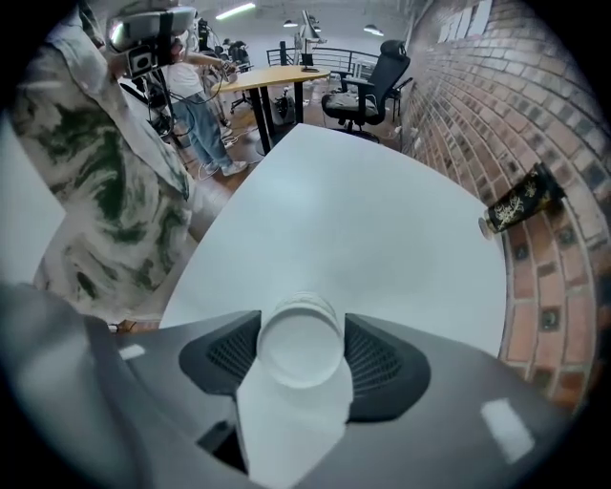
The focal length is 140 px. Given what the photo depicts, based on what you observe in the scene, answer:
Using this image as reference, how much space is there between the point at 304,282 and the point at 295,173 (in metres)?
0.183

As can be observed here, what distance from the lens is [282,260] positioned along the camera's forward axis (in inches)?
7.33

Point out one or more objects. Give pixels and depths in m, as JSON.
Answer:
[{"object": "white paper cup", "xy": [297, 339], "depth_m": 0.090}]

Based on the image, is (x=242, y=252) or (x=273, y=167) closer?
(x=242, y=252)

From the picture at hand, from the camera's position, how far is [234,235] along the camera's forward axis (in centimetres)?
19.9

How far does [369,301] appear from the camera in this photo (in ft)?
0.546

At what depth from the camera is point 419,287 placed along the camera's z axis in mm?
169

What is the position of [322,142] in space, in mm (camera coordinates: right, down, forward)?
(36, -212, 271)

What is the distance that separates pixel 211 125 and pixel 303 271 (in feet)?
4.487

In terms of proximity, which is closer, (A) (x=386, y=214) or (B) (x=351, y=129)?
(A) (x=386, y=214)

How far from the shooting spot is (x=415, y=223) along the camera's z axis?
20.4 cm

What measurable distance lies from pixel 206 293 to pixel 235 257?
0.217 ft

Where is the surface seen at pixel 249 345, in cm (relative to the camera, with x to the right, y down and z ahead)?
(-4.3, 8.0, 9.3)

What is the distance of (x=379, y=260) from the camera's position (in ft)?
0.606

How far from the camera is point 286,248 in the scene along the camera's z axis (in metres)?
0.191

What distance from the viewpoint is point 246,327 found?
3.59 inches

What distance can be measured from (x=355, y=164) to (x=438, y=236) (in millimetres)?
198

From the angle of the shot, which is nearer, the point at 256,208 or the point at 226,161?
the point at 256,208
